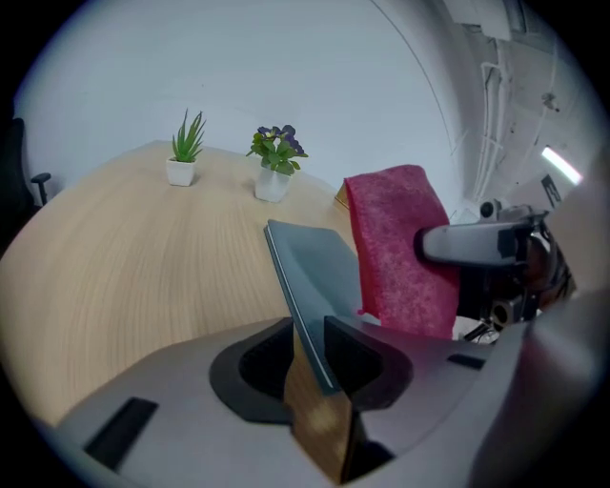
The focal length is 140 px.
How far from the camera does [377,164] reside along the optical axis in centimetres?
107.8

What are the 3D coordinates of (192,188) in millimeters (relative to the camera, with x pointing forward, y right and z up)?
(223, -216, 107)

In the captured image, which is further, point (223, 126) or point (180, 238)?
point (223, 126)

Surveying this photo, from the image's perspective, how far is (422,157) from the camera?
1.216 meters

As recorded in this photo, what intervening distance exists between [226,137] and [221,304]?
842mm

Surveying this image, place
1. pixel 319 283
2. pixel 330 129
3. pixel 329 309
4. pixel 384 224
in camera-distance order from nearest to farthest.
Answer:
pixel 384 224 < pixel 329 309 < pixel 319 283 < pixel 330 129

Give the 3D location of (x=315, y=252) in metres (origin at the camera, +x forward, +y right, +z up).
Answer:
(0.209, 0.015, -0.012)

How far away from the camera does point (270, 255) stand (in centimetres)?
18.4

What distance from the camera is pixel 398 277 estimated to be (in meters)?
0.086

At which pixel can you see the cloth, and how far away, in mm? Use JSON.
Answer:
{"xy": [396, 249], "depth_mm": 88}

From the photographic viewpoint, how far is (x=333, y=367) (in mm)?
85

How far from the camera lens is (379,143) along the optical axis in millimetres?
944

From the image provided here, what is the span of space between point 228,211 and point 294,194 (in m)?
0.236

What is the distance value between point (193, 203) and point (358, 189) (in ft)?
0.794

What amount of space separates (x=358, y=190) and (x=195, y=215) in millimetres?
213

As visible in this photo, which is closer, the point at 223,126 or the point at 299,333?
the point at 299,333

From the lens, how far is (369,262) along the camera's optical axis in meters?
0.090

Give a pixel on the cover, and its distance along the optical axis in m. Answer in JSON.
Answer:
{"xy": [315, 275], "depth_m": 0.172}

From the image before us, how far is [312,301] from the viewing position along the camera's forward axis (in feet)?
0.465
